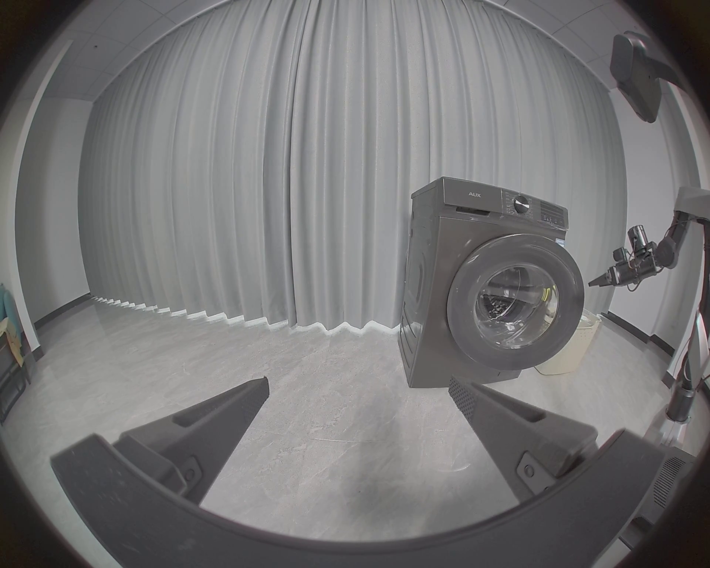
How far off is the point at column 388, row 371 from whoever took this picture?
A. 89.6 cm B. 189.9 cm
A

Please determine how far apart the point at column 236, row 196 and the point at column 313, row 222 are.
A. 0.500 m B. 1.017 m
A

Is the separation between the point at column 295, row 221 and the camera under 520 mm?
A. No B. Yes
A

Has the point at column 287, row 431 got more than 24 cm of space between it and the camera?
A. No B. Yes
B

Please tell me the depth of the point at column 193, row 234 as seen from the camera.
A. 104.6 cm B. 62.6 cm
A

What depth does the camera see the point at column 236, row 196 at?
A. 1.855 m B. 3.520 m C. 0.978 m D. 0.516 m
C

